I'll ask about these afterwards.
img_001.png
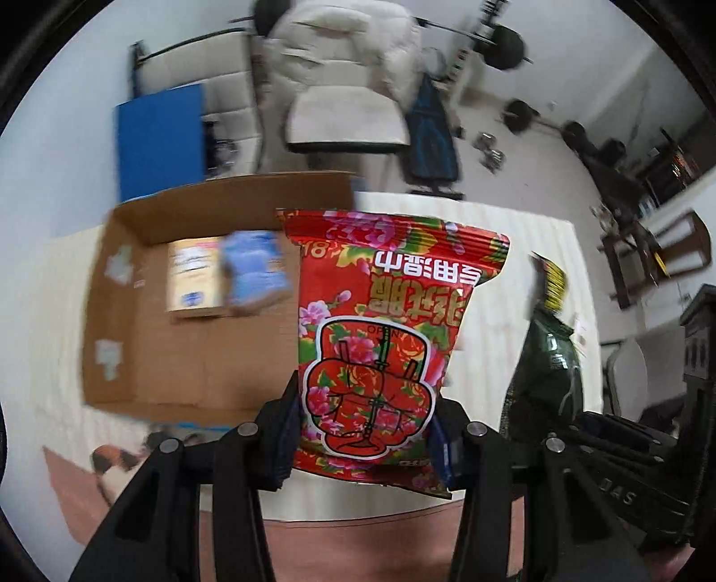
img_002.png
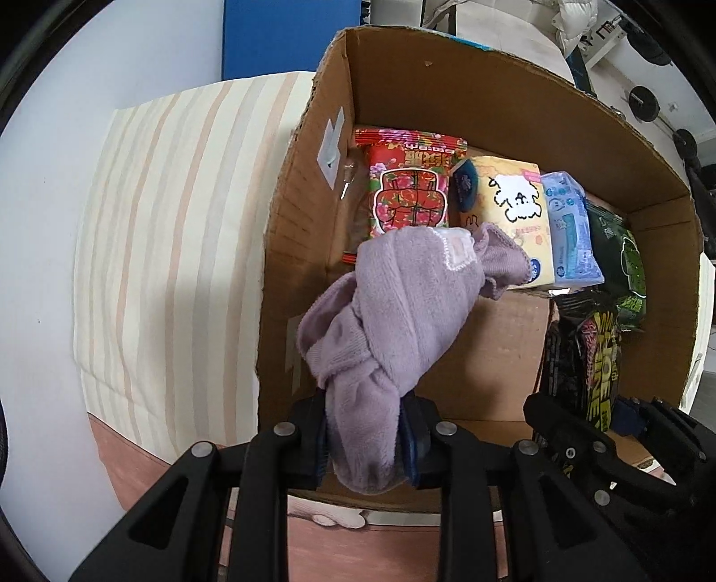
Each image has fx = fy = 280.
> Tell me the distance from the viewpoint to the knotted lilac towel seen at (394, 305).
approximately 8.4 cm
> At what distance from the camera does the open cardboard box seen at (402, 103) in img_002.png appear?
approximately 15.5 cm
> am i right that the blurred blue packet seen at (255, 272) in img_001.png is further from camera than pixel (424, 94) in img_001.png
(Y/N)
N
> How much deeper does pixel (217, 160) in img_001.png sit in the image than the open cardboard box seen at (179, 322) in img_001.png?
approximately 39.1 cm
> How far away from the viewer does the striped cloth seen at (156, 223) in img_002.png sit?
approximately 20.7 cm
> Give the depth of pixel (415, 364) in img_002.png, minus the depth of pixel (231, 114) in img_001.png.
-56.0 cm
